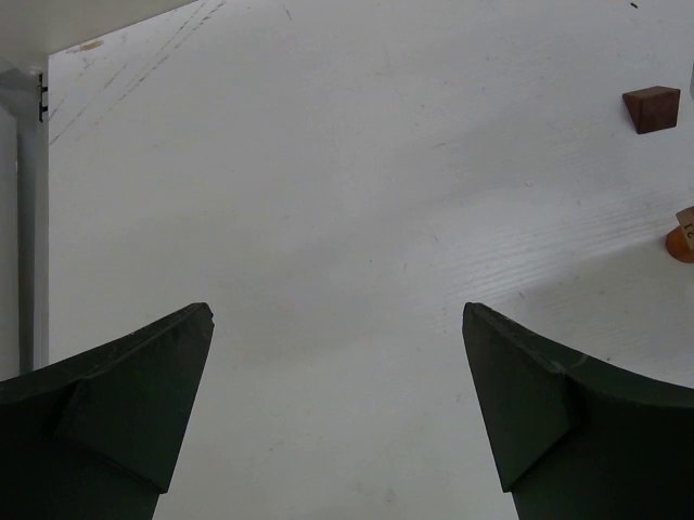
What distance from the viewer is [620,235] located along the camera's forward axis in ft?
1.063

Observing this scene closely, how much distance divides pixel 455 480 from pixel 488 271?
15.6 cm

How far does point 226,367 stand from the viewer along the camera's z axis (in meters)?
0.354

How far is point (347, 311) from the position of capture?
0.348 metres

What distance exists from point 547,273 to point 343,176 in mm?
189

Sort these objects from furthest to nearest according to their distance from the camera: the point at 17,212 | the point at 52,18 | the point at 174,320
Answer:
1. the point at 17,212
2. the point at 52,18
3. the point at 174,320

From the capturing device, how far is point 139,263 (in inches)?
15.64

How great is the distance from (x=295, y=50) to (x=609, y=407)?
45.2 cm

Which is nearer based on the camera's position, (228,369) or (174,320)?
(174,320)

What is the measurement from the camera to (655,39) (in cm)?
36.4

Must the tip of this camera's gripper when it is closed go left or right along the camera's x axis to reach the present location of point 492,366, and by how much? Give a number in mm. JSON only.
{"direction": "right", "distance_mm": 46}

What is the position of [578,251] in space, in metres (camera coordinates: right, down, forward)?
(0.177, -0.011, 0.327)

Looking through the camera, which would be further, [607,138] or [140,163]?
[140,163]

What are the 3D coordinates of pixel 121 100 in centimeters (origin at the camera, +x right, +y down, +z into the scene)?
(-24.9, -18.1, 45.9)

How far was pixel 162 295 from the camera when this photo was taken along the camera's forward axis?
383mm

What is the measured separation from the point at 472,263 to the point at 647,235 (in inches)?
5.22

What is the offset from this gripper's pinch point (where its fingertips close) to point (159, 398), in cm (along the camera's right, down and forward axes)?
(-4.5, 1.9, -3.7)

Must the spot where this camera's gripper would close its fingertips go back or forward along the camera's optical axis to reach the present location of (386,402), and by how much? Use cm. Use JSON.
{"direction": "forward", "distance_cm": 17.3}

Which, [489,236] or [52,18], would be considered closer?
[489,236]

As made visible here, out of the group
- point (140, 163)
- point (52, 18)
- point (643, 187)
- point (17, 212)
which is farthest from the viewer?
point (17, 212)

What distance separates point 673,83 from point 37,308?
64.5 cm

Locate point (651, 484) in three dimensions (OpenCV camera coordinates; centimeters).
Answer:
(4.3, 3.1, 6.0)

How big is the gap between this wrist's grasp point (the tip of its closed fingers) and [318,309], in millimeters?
205

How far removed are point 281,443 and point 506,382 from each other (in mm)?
261

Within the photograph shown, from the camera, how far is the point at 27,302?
0.472 metres

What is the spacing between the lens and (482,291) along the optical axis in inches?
13.07

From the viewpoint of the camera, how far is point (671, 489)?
5.7 cm
